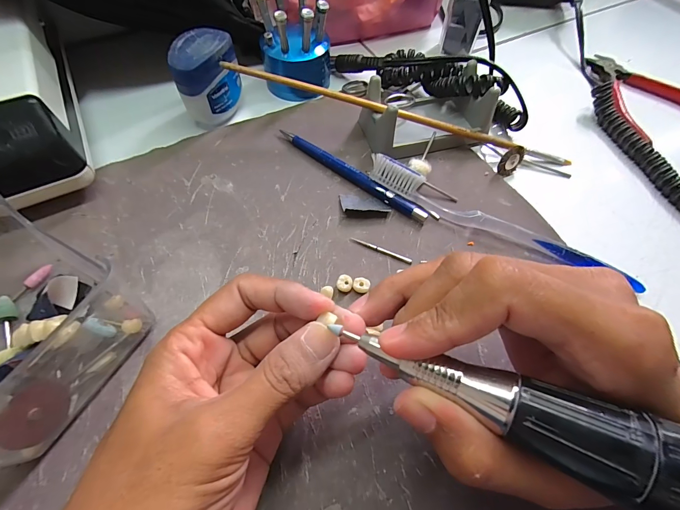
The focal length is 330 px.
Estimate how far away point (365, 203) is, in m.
0.24
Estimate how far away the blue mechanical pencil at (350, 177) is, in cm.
24.9
